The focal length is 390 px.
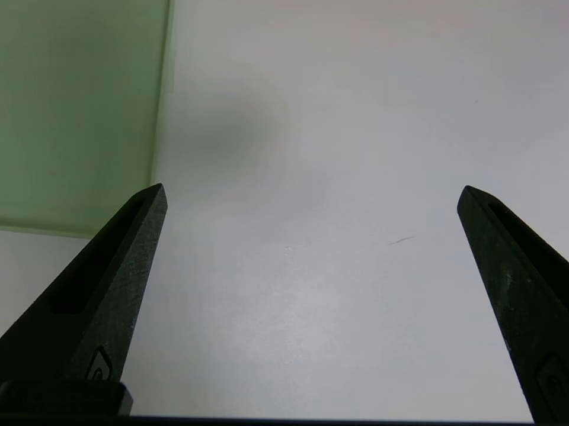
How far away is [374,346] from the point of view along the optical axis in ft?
1.020

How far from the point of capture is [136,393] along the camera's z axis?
0.279 meters

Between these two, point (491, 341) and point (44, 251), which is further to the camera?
point (491, 341)

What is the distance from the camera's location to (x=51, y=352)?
6.2cm

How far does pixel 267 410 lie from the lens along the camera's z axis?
29.7 centimetres

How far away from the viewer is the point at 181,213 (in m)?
0.281

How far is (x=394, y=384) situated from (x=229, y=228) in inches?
7.34

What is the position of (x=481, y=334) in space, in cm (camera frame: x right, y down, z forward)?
(16.8, 10.4, 32.8)

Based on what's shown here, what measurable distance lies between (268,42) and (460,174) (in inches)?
7.40

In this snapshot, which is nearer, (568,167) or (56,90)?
(56,90)

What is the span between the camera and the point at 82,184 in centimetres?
26.8

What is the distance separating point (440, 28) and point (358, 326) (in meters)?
0.252

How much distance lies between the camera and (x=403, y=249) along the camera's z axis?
0.313 meters

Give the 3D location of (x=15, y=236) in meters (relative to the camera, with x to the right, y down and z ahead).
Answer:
(-0.187, 0.016, 0.261)

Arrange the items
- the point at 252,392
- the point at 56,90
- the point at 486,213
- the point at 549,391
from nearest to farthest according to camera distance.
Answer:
the point at 549,391
the point at 486,213
the point at 56,90
the point at 252,392

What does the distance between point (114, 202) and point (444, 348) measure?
0.288m

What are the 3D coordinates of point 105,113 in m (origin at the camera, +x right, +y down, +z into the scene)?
(-0.127, -0.070, 0.269)

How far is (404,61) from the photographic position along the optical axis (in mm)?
310

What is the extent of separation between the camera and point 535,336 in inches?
3.17

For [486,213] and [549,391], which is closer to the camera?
[549,391]

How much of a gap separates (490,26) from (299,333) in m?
0.299

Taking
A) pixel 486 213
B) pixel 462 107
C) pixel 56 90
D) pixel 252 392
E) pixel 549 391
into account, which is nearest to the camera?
pixel 549 391

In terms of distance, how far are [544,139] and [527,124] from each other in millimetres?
22
